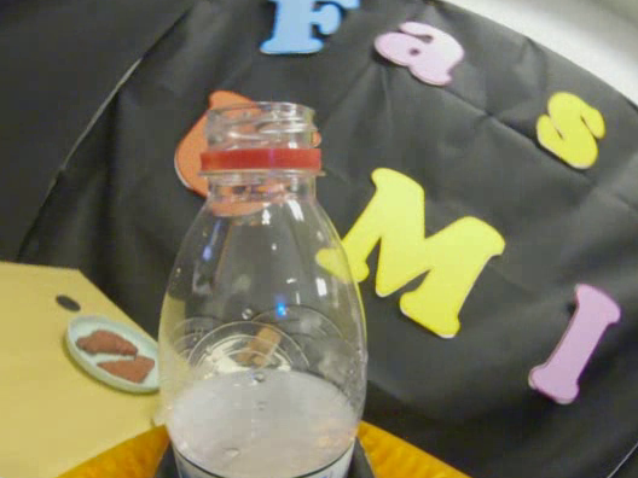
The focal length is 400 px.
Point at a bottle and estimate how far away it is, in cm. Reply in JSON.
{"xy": [265, 353], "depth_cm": 9.6}
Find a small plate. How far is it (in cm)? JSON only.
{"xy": [87, 322], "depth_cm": 70.8}
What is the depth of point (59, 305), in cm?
73.0
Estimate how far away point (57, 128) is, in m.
0.96
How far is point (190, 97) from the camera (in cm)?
100.1
